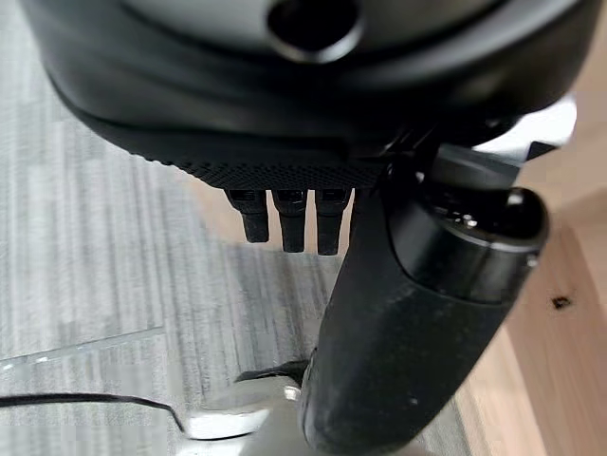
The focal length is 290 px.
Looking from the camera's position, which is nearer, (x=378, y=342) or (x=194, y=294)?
(x=378, y=342)

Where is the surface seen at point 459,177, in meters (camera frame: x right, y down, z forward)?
(0.030, -0.013, 0.060)

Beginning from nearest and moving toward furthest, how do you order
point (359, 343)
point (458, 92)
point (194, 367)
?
point (458, 92) → point (359, 343) → point (194, 367)

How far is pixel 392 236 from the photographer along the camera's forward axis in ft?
0.20

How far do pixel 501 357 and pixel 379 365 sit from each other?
527 mm

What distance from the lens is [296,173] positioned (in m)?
0.08

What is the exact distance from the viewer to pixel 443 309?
2.35 inches

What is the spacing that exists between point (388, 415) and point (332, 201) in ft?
0.26

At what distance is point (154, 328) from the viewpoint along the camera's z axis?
52.1 cm

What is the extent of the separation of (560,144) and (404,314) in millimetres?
46

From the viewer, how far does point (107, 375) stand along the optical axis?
49.1 centimetres

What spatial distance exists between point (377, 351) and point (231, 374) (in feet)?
1.71

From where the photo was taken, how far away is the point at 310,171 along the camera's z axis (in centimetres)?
7.6

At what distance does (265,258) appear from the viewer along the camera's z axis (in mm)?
567

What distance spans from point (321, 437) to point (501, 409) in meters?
0.53

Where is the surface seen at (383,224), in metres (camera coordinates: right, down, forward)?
(0.015, -0.003, 0.063)

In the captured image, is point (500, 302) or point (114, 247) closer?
point (500, 302)

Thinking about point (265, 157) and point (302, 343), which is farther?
point (302, 343)

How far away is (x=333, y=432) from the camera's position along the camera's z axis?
0.289ft

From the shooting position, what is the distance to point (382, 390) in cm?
7.5

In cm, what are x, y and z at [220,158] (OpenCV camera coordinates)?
(-2.2, -1.9, 6.6)

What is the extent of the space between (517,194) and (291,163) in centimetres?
5.1

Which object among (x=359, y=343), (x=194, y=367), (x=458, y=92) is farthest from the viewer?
(x=194, y=367)
